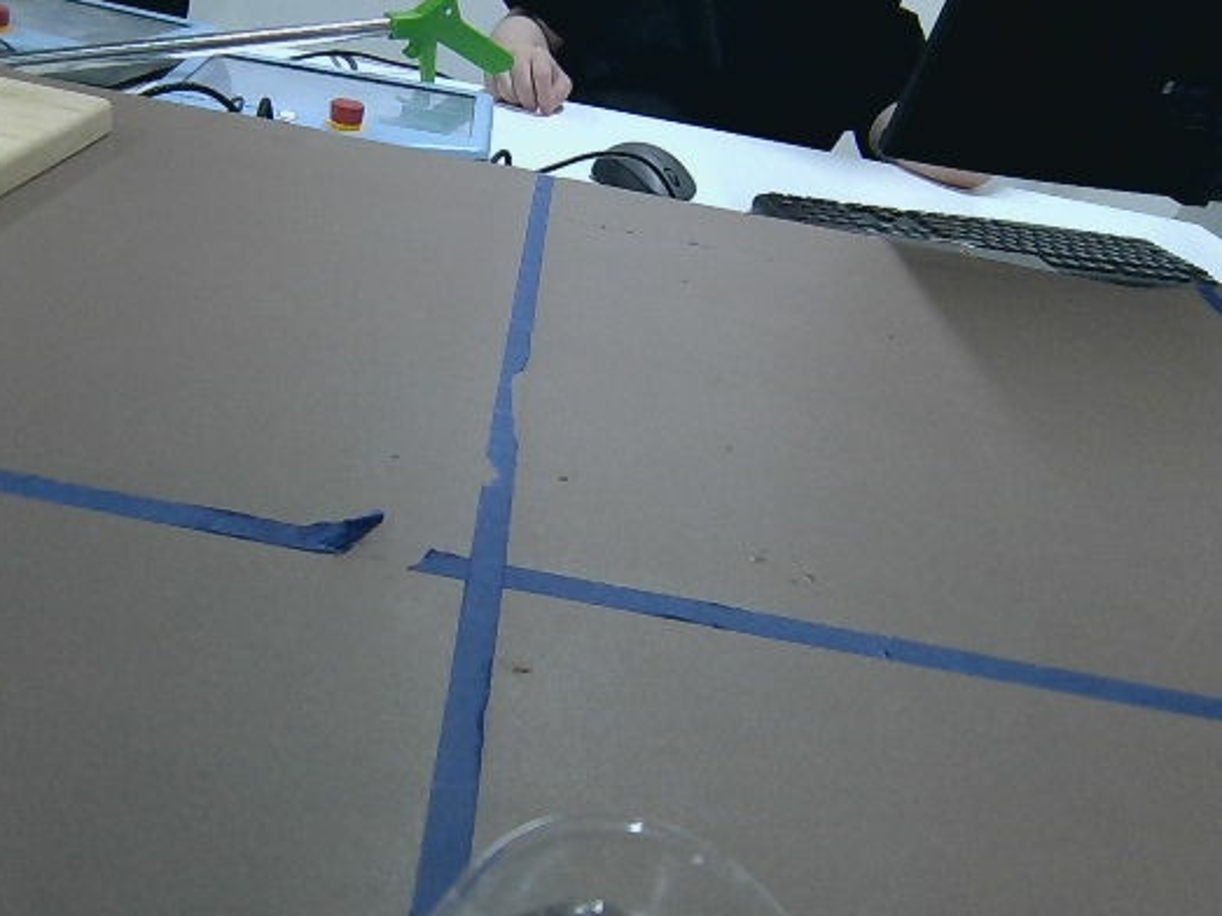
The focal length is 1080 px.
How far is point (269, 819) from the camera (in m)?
0.22
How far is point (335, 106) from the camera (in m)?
0.90
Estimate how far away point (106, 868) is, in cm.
20.4
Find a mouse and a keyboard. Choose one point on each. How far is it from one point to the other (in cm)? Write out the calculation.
Mouse: at (653, 174), depth ≈ 98.0 cm
Keyboard: at (1115, 258), depth ≈ 102.3 cm
Gap across the image ≈ 45.2 cm
Depth gap = 102.3 − 98.0 = 4.3 cm
Straight-line distance = √(gap across the image² + depth gap²) = √(45.2² + 4.3²) = 45.4 cm
